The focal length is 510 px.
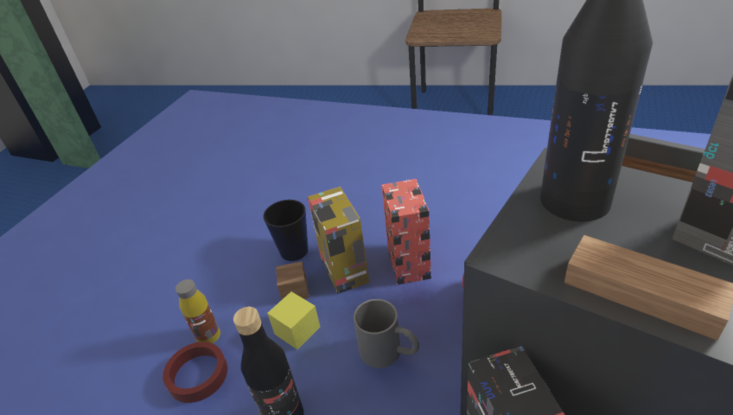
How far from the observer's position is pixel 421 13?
266.5cm

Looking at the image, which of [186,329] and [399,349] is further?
[186,329]

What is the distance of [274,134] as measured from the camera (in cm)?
142.1

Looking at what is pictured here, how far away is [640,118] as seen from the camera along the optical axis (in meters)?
2.524

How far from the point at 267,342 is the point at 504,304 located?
0.304 meters

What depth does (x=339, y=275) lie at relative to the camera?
91.6 centimetres

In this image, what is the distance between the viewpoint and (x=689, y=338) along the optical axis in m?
0.433

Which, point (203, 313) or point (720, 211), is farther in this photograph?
point (203, 313)

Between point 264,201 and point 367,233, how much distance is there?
0.275 metres

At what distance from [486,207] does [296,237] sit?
405 millimetres

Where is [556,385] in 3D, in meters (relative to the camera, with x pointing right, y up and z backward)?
(0.204, -0.191, -0.553)

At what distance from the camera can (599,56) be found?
0.445 metres

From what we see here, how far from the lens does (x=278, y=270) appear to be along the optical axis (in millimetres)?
937

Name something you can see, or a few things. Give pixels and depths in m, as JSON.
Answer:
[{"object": "box", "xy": [407, 231], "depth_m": 0.867}, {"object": "mug", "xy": [382, 342], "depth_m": 0.774}, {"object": "cube", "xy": [292, 280], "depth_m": 0.913}]

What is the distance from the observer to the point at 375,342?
2.534 ft

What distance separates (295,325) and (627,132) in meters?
0.559

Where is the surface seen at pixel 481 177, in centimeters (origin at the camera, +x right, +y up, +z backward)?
(26.3, 6.8, -117.3)

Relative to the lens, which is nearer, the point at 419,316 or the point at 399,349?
the point at 399,349
